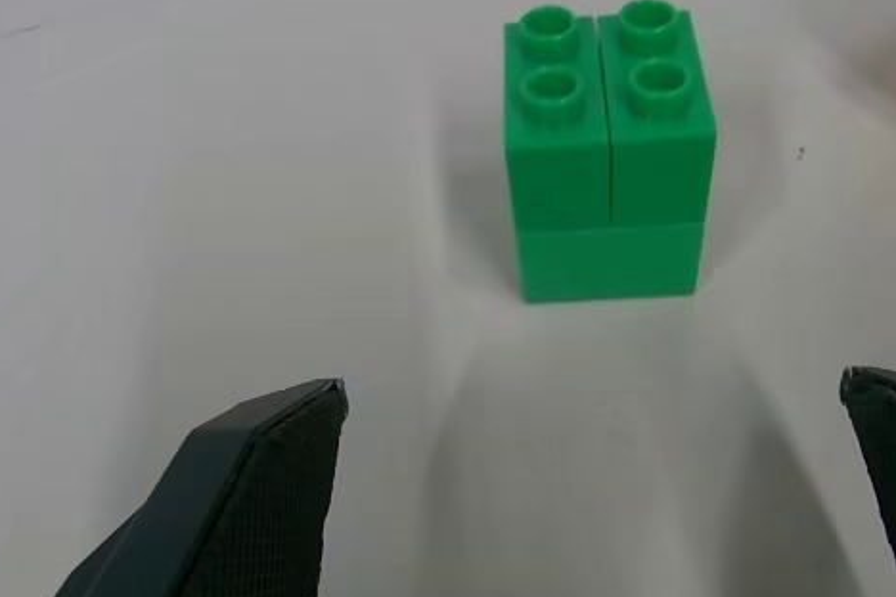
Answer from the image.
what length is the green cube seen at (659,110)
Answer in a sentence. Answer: Based on the photo, the length of the green cube seen at (659,110) is estimated at 0.036 metres.
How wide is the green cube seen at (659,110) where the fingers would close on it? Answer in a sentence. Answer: In reality, the green cube seen at (659,110) is 0.015 metres wide.
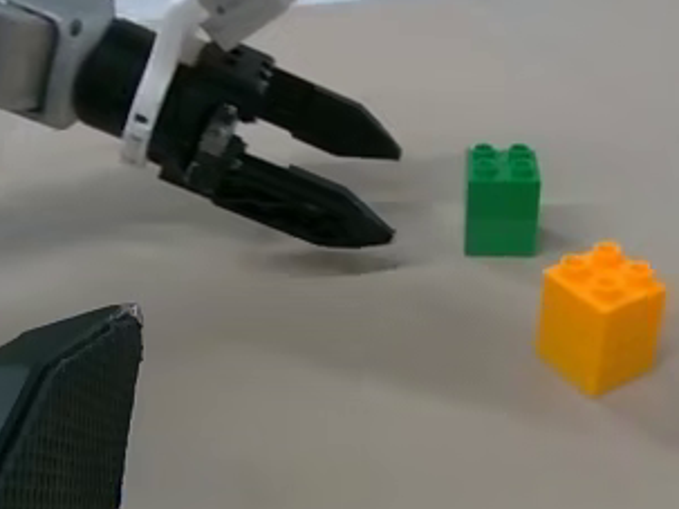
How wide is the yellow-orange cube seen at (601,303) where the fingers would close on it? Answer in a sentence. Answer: In reality, the yellow-orange cube seen at (601,303) is 0.040 metres wide.
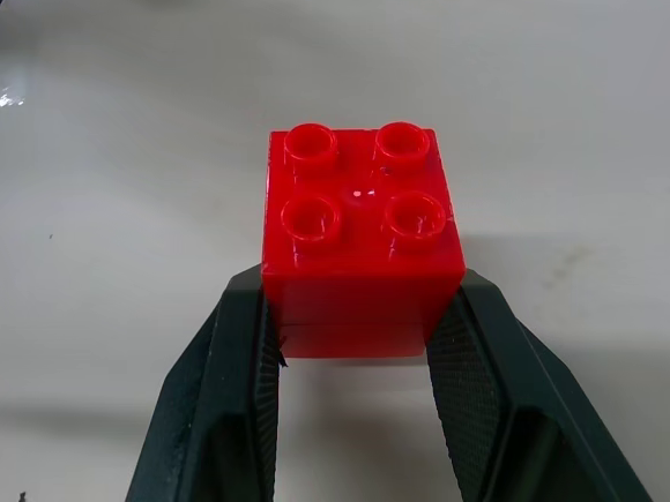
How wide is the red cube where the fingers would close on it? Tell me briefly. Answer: In reality, the red cube is 0.031 metres wide.
